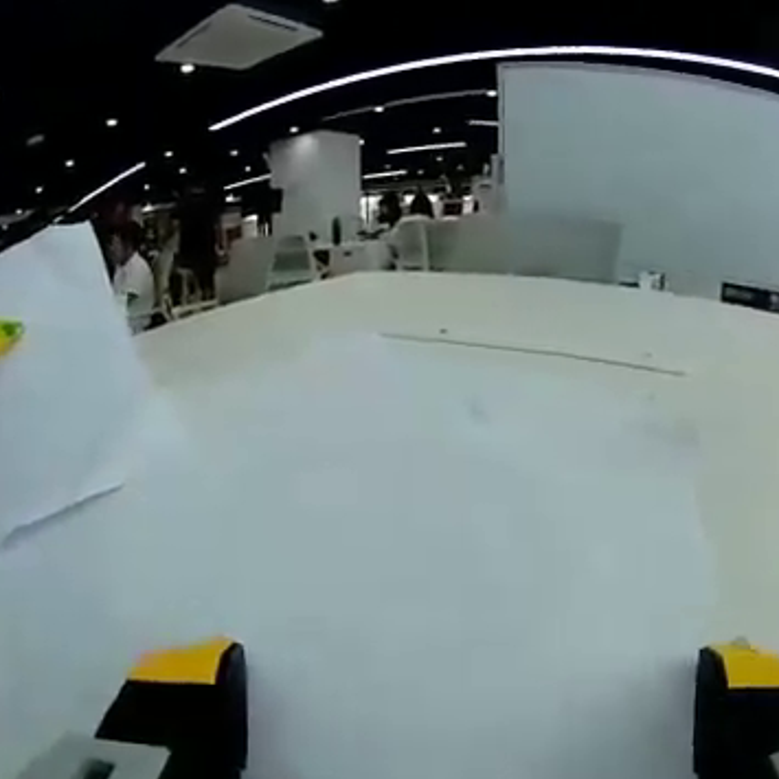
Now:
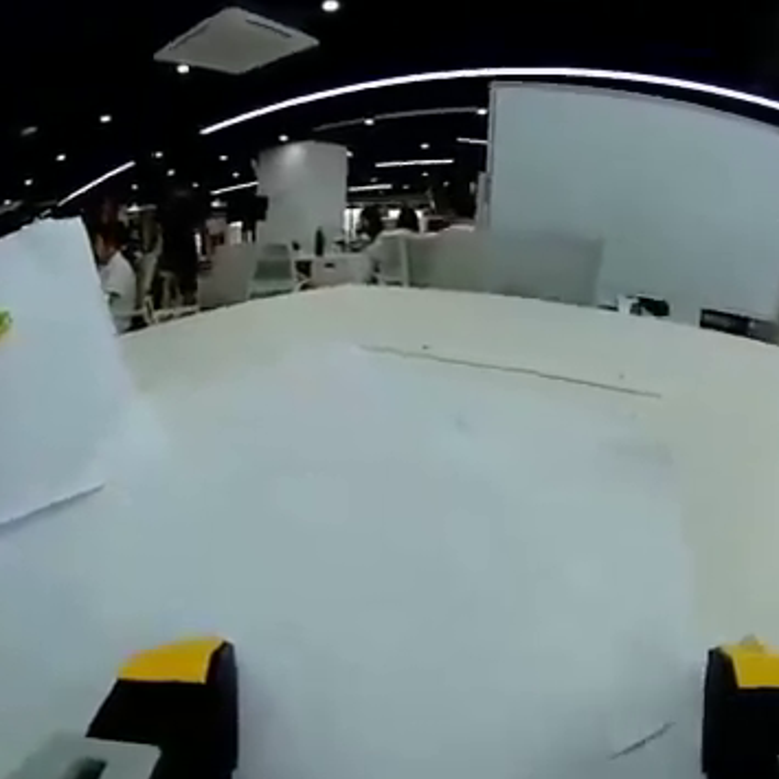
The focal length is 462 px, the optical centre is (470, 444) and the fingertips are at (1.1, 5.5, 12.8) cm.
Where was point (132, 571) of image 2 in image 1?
[152, 569]
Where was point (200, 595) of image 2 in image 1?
[216, 590]
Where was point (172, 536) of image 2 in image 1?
[193, 532]
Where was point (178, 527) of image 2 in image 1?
[200, 522]
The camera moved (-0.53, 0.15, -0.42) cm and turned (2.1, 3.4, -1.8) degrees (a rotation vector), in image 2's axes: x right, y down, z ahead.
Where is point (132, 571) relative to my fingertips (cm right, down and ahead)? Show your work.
Match in image 1: (152, 569)
Lens distortion: too large to triangulate
Depth by eye ≈ 14.0 cm
Right of the camera ≈ -13.2 cm
Down from the camera ≈ 5.0 cm
From the fingertips = (right, down, depth) − fingertips = (-13.2, 5.0, 14.0) − (1.1, 5.5, 12.8) = (-14.3, -0.5, 1.2) cm
Between the fingers? no
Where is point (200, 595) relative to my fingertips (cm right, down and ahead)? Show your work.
Match in image 1: (216, 590)
Lens distortion: too large to triangulate
Depth by eye ≈ 13.7 cm
Right of the camera ≈ -9.5 cm
Down from the camera ≈ 5.4 cm
From the fingertips = (right, down, depth) − fingertips = (-9.5, 5.4, 13.7) − (1.1, 5.5, 12.8) = (-10.6, -0.1, 0.9) cm
Between the fingers? no
